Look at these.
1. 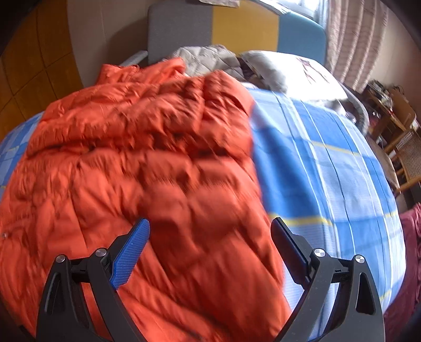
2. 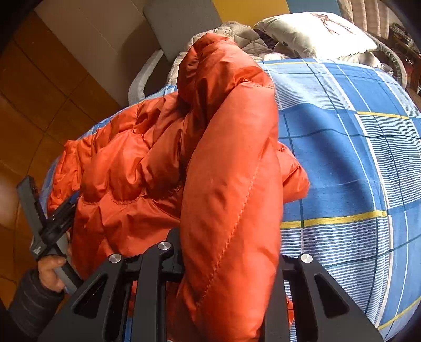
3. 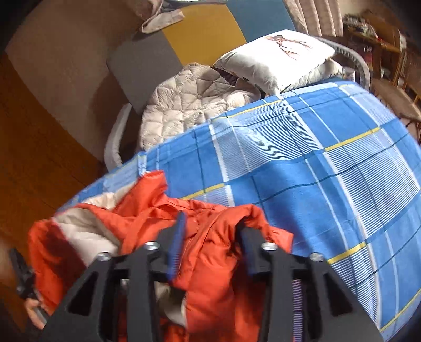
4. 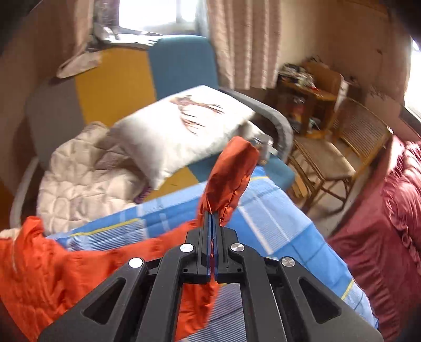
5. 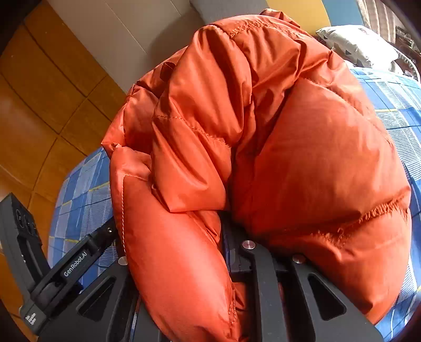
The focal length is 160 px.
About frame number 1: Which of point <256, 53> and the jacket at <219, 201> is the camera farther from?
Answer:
point <256, 53>
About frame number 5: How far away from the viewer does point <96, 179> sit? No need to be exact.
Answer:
38 cm
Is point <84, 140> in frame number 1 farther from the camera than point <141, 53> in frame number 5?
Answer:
no
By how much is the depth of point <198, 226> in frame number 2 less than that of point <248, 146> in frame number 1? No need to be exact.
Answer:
15 cm
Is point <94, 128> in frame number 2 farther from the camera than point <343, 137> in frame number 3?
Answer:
yes
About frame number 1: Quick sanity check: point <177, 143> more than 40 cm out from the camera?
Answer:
no
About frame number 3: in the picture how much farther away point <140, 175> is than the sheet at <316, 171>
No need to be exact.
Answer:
14 cm
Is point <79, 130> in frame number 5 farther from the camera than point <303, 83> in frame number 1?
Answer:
yes
